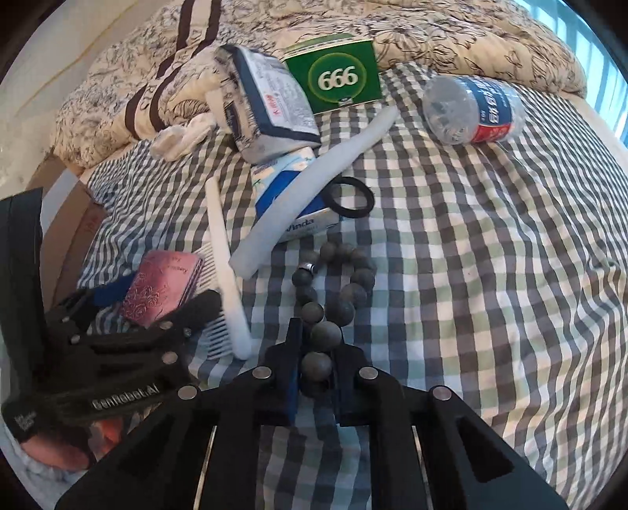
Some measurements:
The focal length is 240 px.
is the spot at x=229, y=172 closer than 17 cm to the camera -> no
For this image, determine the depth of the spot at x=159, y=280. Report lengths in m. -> 0.148 m
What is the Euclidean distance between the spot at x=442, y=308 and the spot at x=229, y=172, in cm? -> 21.0 cm
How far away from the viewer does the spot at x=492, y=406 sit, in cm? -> 7.7 cm
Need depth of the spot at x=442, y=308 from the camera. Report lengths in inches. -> 4.5 in
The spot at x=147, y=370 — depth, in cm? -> 7.6 cm
